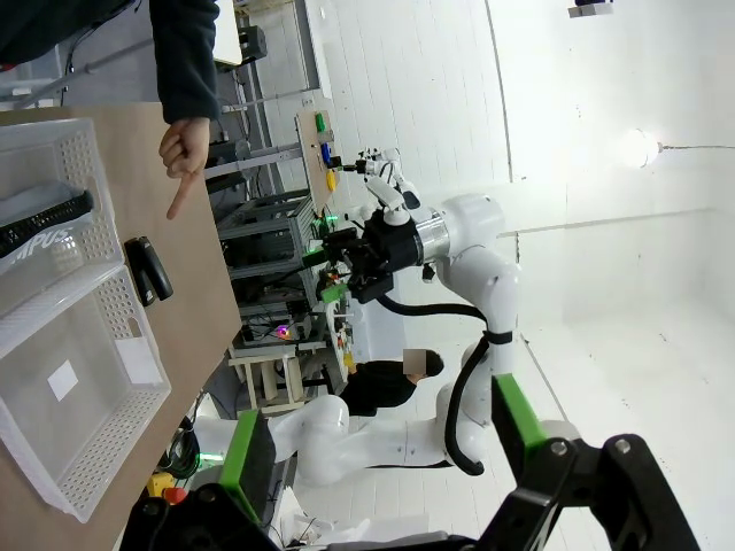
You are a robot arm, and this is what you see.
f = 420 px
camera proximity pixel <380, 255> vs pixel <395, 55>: pixel <380, 255>
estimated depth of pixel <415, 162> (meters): 4.35
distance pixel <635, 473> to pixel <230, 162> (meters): 2.72
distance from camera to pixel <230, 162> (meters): 2.50
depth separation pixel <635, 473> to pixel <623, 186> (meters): 4.05
